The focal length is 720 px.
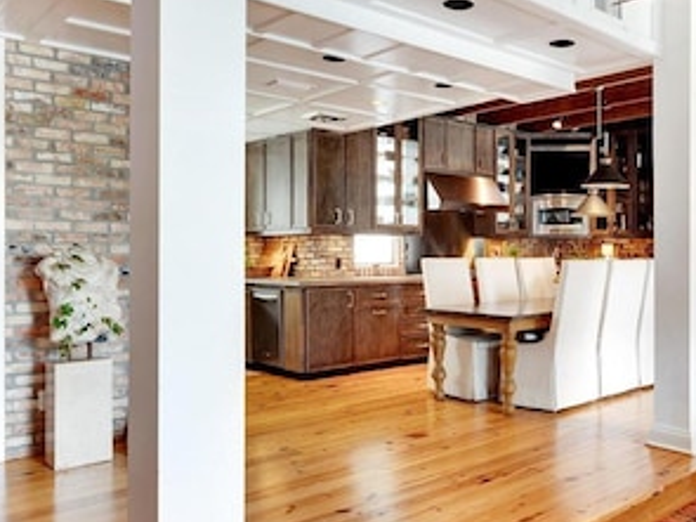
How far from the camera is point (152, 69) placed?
6.70 ft

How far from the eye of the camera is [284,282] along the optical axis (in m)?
6.80

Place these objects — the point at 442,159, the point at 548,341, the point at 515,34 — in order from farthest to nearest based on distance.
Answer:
the point at 442,159, the point at 548,341, the point at 515,34

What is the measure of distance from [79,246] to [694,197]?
354 centimetres

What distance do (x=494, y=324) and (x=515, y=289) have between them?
4.07 feet

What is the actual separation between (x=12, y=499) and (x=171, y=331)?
7.04 feet

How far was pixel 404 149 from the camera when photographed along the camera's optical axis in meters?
7.60

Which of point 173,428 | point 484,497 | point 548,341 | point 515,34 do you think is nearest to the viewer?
point 173,428

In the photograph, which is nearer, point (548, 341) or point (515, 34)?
point (515, 34)

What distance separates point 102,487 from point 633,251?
6.52m

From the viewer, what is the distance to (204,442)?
6.94 feet

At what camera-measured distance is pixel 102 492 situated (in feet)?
12.3

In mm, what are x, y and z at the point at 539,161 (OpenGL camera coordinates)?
(2413, 1245, -8718)

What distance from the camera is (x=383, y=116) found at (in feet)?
20.9

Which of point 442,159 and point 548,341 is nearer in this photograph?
point 548,341

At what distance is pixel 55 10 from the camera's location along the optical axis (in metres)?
3.82

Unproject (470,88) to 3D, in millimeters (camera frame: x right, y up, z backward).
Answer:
(911, 1261, -5149)

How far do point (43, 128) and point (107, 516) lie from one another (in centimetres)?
221

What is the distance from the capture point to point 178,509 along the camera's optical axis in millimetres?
2069

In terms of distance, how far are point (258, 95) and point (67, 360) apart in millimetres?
2429

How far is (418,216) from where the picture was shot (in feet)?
25.6

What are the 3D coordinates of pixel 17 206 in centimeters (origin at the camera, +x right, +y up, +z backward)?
(-177, 31, -435)

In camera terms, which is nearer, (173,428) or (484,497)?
(173,428)
